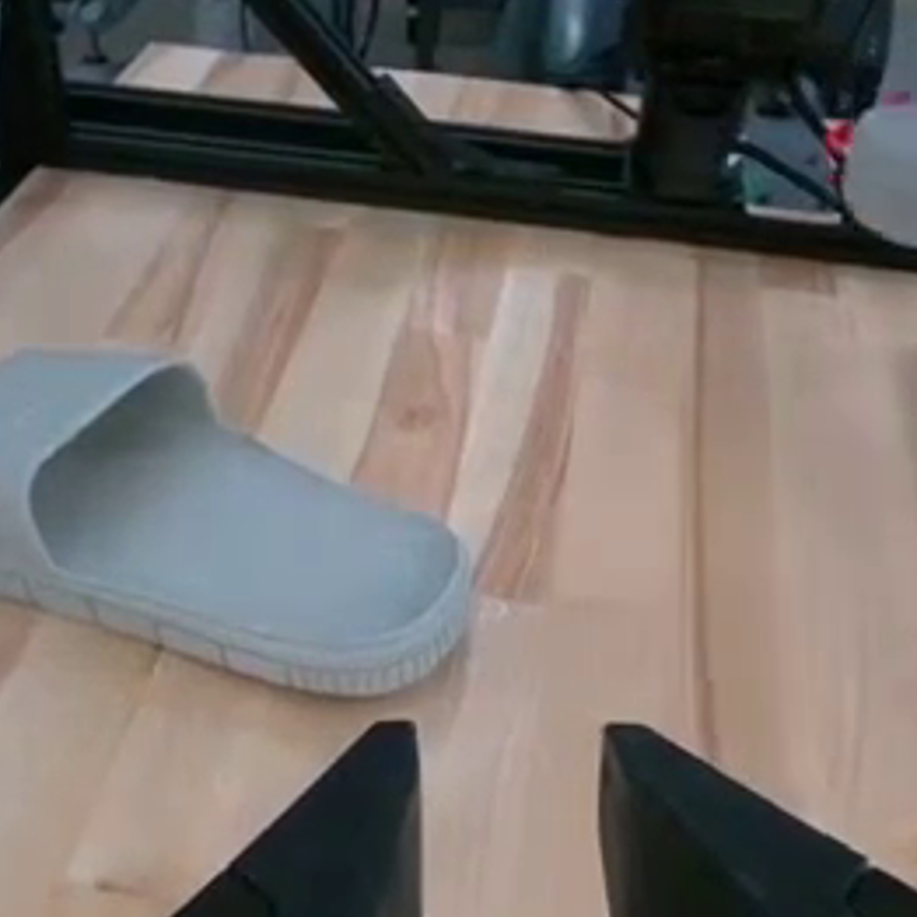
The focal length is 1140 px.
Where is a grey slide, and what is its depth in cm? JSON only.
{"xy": [50, 474], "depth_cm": 39.1}
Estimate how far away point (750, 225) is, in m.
0.602
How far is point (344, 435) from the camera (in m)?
0.486
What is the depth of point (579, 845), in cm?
35.0
